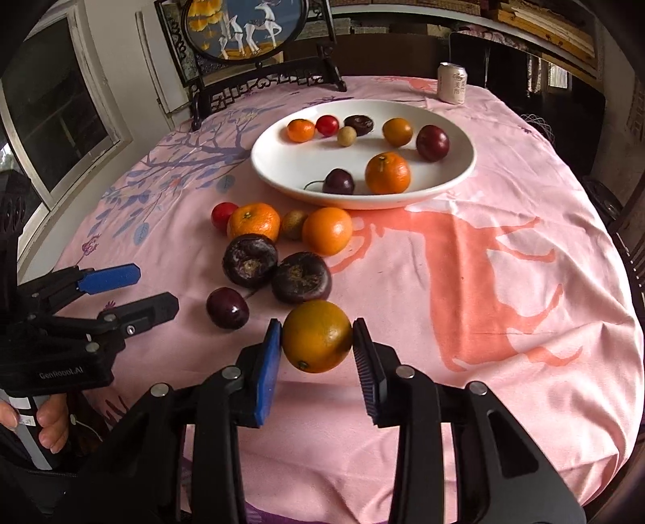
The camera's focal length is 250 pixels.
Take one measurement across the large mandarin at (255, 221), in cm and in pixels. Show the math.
Physical size ≈ 4.3 cm
Edge pixels: (228, 219), (280, 223)
Size in the image = √((280 − 228)² + (223 − 219)²) = 52 px
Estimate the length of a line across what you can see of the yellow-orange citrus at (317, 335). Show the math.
Physical size ≈ 3.7 cm
Edge pixels: (317, 299), (317, 373)
Size in the image = 373 − 299 = 74 px
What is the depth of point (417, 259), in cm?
17.9
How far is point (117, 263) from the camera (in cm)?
23.5
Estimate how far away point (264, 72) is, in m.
0.479
